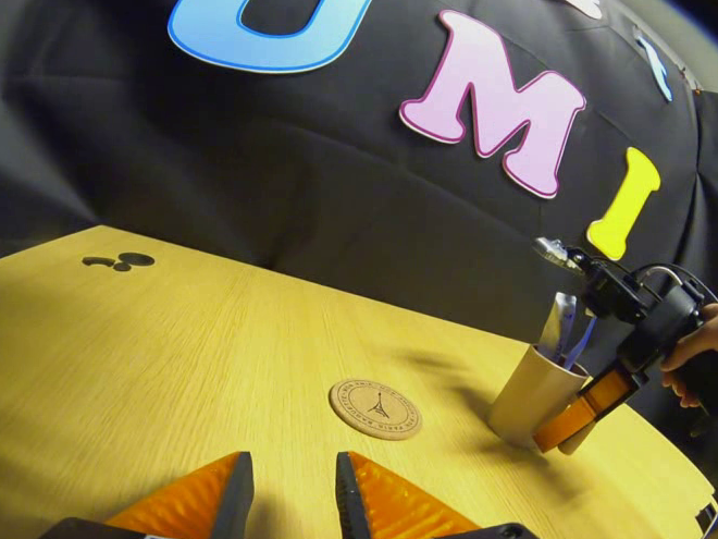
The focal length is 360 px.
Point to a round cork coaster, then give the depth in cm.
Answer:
[375,409], 27.0 cm

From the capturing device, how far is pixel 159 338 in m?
0.255

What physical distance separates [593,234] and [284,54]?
727 mm

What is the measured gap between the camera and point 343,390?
284mm

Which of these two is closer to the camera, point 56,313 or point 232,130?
point 56,313

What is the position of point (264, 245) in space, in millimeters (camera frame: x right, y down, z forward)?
(-155, -47, 565)

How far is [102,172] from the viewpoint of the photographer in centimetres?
43.3

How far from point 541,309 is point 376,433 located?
64.3 centimetres

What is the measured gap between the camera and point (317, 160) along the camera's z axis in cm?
51.0

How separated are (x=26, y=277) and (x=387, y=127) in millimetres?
534

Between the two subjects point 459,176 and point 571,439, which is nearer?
point 571,439

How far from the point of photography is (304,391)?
0.265 metres

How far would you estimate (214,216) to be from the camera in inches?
20.57

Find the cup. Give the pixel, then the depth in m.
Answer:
(530, 405), 0.293 m

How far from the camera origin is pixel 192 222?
0.519 m

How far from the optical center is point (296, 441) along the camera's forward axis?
0.658 ft

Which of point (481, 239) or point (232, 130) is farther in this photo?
point (481, 239)

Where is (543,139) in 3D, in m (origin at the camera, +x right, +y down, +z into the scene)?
(0.360, -0.285, 0.562)

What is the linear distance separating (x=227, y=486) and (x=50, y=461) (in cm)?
10.8
